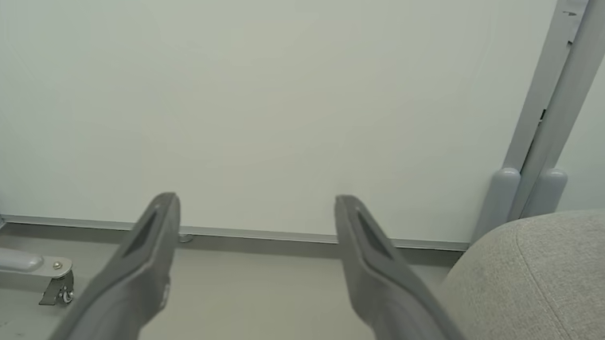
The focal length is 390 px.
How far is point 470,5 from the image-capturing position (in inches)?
20.76

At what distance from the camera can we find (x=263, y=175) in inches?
26.14

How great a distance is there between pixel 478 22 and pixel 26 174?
78.3cm

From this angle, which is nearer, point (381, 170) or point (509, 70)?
point (509, 70)

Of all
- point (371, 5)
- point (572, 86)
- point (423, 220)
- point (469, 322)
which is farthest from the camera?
point (423, 220)

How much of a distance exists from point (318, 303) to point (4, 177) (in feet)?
2.106

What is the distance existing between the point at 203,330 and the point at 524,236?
485 mm

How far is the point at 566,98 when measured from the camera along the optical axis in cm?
59.1

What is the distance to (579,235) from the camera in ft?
1.179

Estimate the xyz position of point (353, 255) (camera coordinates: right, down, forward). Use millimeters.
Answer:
(11, 20, 92)

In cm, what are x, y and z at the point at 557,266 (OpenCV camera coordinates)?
(20.1, 7.7, 33.7)

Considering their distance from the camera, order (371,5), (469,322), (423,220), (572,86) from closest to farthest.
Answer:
1. (469,322)
2. (371,5)
3. (572,86)
4. (423,220)

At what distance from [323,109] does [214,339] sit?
406 millimetres

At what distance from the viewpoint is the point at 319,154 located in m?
0.641

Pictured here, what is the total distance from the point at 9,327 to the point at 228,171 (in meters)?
0.470

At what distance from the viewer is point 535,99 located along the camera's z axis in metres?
0.593

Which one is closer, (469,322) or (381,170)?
(469,322)

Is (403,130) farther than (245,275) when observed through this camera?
No

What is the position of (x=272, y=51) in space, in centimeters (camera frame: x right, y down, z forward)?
(-4.3, -16.8, 55.5)

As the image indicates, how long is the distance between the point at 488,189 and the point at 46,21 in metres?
0.729

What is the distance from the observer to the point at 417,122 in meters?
0.611

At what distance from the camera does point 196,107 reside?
1.968 ft

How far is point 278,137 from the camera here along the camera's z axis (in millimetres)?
626
